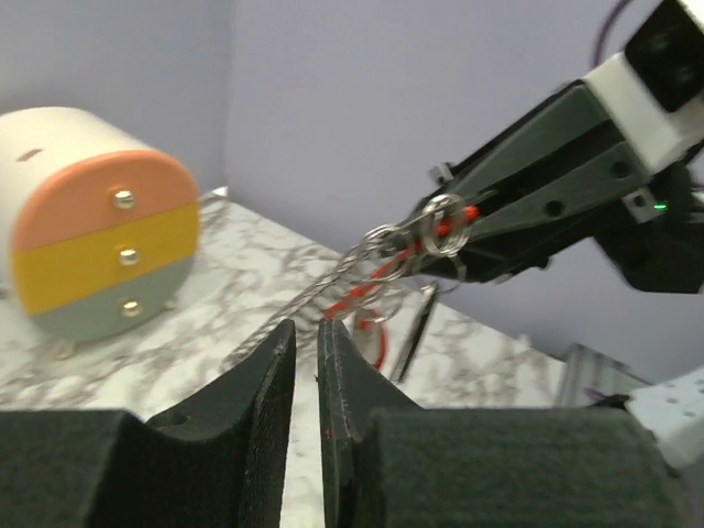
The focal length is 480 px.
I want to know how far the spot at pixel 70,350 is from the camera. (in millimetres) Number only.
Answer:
570
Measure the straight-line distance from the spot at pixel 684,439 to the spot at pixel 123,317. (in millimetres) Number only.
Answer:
614
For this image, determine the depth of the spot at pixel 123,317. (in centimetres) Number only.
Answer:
58.4
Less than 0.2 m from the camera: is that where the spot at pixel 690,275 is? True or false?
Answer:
False
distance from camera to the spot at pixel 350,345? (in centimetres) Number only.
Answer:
11.6
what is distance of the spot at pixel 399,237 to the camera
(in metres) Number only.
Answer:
0.218
